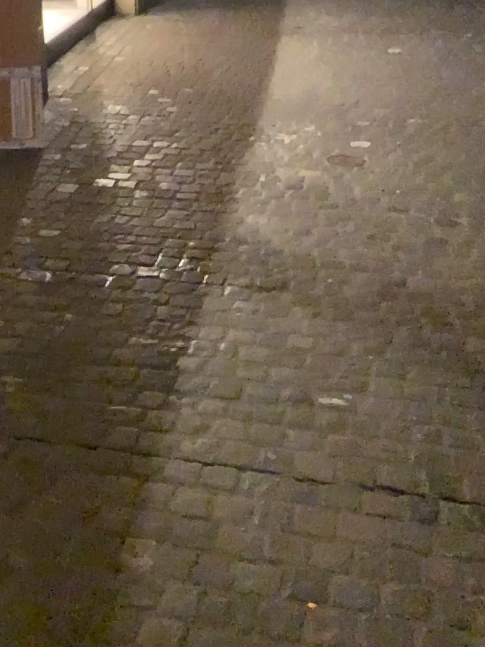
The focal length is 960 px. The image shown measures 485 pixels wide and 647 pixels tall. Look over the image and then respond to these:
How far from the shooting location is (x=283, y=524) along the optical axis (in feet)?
7.14

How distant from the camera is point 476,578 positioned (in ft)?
6.72

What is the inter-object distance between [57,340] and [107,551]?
96 centimetres

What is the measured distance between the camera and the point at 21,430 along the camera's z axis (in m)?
2.45

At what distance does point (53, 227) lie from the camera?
368 cm

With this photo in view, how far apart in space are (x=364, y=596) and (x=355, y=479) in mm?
389

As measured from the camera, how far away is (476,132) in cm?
495

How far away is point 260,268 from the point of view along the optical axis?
11.1ft

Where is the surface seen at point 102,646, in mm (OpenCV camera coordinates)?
(-261, 596, 1841)

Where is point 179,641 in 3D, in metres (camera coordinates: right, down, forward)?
(-0.12, 0.59, 1.86)

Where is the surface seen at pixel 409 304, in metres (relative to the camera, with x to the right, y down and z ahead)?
(0.54, -0.07, 3.18)

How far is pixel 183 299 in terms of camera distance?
124 inches

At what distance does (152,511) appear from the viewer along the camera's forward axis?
2.20m

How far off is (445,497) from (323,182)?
2.18 meters

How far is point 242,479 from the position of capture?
7.60 feet
